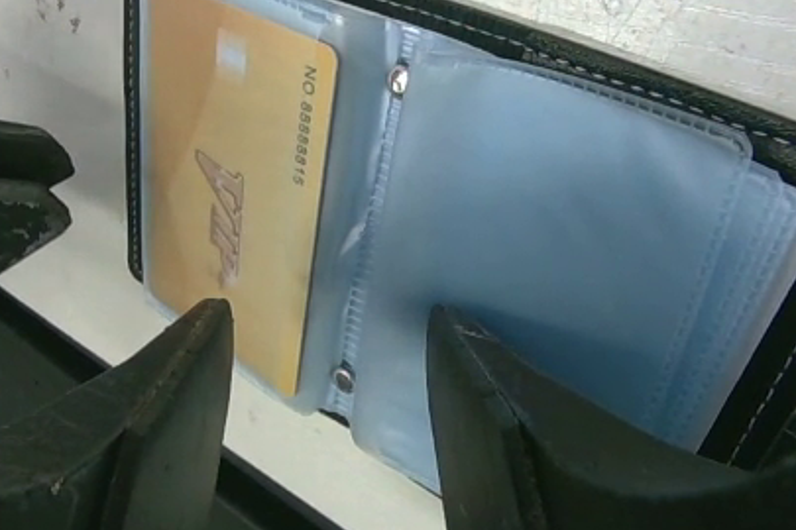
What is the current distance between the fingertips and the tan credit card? Roughly 5.0 centimetres
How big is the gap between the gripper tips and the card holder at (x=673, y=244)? Roughly 6.4 centimetres
